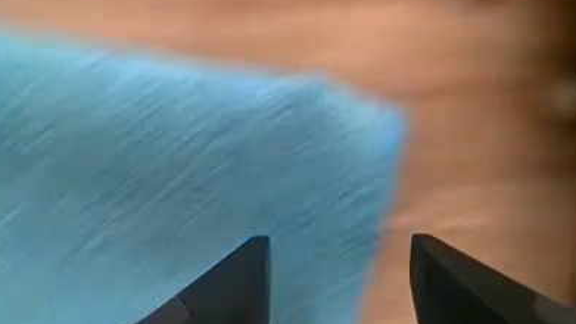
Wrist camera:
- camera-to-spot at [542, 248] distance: 14 centimeters
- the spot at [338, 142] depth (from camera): 13 centimeters
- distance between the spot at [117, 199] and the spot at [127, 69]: 3 centimeters
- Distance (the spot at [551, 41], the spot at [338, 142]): 7 centimeters
